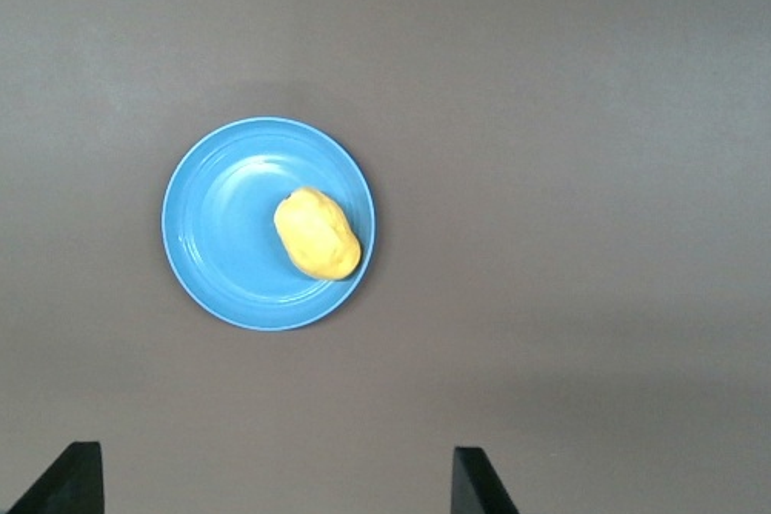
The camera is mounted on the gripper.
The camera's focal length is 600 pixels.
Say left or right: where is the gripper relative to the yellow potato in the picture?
left
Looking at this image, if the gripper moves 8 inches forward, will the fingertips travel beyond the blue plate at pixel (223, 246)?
no
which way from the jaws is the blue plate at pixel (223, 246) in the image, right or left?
left
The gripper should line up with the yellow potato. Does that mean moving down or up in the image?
up
